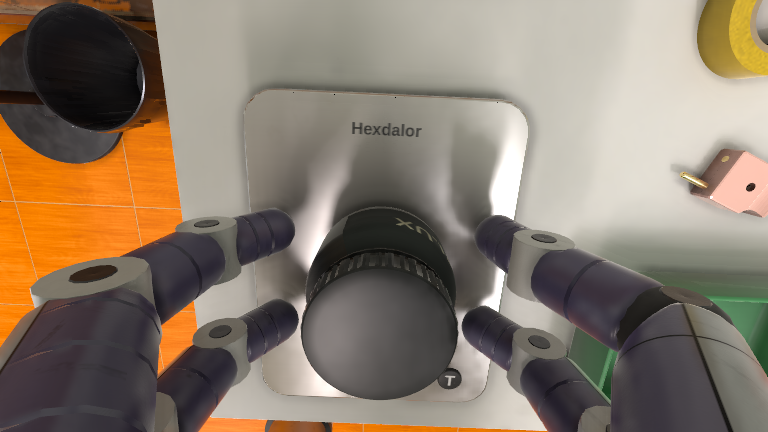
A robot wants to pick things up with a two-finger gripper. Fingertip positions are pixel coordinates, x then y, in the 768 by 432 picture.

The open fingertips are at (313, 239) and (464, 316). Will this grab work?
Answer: Yes

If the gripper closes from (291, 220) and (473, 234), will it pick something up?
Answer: No

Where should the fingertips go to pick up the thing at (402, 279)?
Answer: [[294, 290], [467, 295]]

